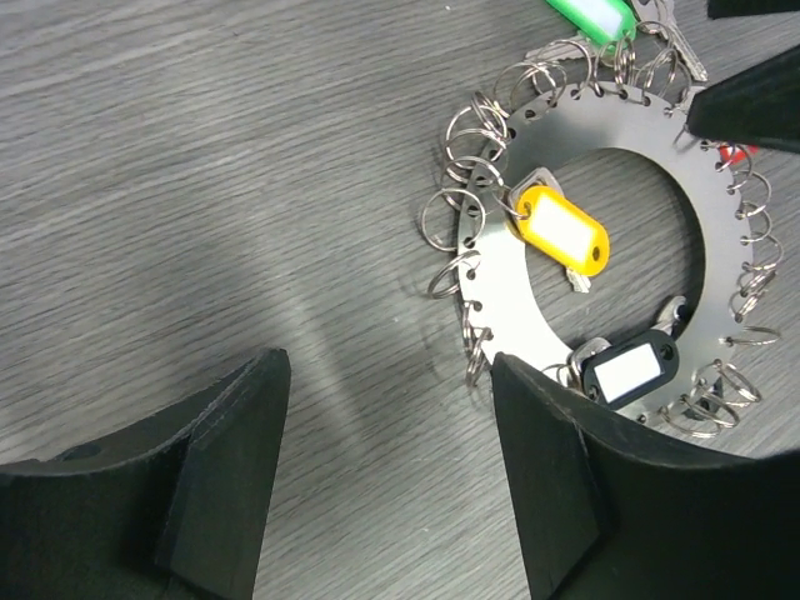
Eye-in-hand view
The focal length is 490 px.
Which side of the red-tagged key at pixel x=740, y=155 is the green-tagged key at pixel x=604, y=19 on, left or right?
left
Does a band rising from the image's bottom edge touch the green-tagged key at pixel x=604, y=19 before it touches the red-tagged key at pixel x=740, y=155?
no
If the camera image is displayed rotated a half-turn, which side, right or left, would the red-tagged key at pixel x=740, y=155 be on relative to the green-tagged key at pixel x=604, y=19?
left
